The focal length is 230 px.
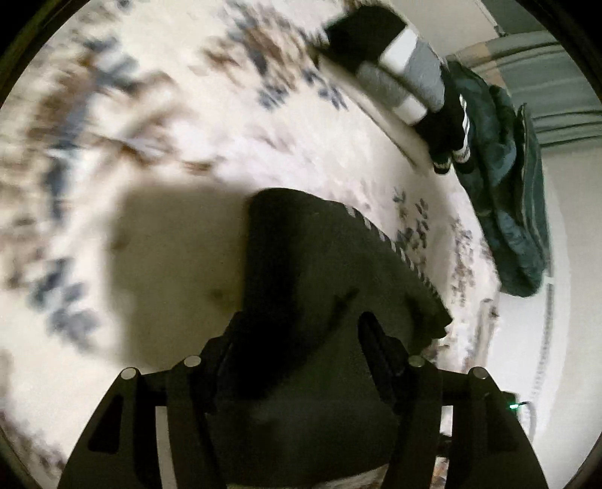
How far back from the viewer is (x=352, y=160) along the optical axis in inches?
10.66

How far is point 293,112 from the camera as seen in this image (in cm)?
22.0

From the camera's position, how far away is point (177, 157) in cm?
15.1

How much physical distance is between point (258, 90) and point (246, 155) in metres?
0.087

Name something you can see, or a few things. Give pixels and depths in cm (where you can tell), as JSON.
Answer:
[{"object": "dark knitted garment", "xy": [320, 285]}, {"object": "floral bed cover", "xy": [188, 131], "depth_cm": 15.5}, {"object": "dark teal garment", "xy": [508, 187]}]

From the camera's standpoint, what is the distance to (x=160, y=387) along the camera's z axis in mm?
60

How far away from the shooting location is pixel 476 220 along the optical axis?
571mm

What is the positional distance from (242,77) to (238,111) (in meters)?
0.053

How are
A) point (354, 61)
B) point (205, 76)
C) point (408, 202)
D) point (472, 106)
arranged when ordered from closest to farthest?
1. point (205, 76)
2. point (354, 61)
3. point (408, 202)
4. point (472, 106)

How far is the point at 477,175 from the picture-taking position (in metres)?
0.468

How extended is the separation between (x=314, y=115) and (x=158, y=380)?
284mm

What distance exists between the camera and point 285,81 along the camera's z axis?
0.217 m

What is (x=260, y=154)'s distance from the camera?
0.638 feet

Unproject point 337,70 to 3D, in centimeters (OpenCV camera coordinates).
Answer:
(4.9, -25.9, 24.6)

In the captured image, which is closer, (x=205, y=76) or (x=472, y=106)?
(x=205, y=76)

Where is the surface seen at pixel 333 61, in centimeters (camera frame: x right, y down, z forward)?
(4.3, -26.6, 23.4)

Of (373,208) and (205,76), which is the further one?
(373,208)

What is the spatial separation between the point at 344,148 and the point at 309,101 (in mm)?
74
